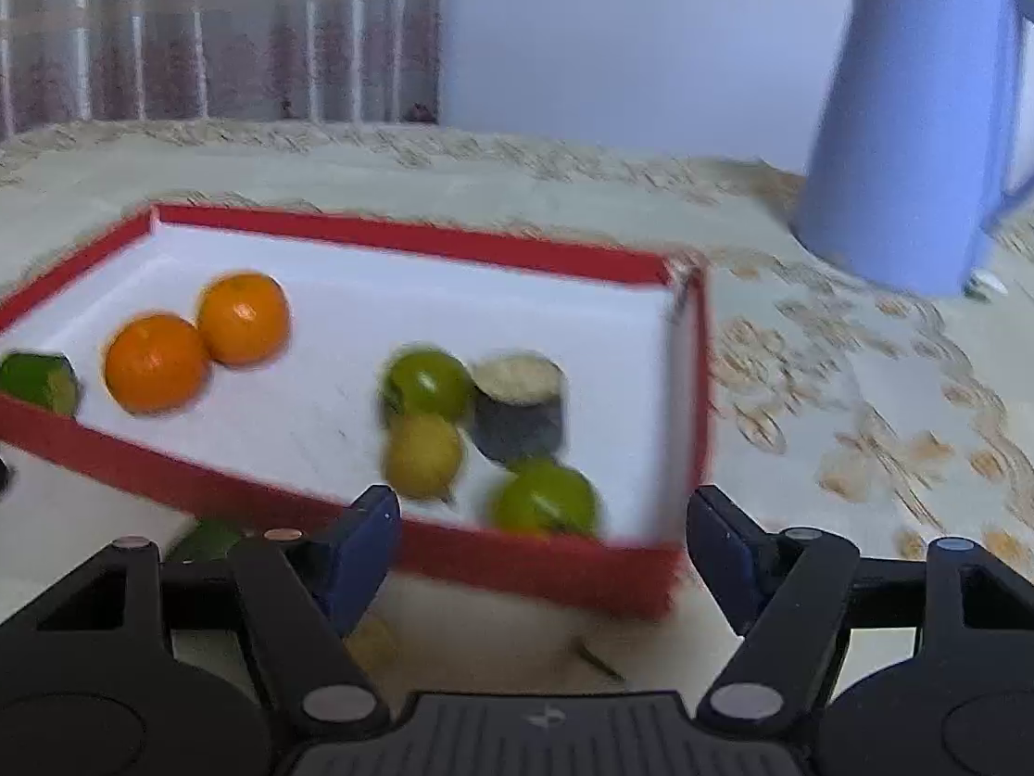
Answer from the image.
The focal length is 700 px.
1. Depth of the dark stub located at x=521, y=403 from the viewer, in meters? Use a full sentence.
The range from the camera to the dark stub located at x=521, y=403 is 0.234 meters.
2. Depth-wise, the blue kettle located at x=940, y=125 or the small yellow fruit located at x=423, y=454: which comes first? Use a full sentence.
From the camera's viewpoint, the closer of the blue kettle located at x=940, y=125 and the small yellow fruit located at x=423, y=454 is the small yellow fruit.
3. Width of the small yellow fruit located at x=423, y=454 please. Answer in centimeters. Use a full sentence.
The width across the small yellow fruit located at x=423, y=454 works out to 2.7 centimeters.
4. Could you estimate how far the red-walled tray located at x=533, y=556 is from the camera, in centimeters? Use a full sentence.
The red-walled tray located at x=533, y=556 lies at roughly 18.2 centimeters from the camera.
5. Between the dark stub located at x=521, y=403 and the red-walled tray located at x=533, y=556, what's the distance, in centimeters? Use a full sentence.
The Euclidean distance from the dark stub located at x=521, y=403 to the red-walled tray located at x=533, y=556 measures 6.4 centimeters.
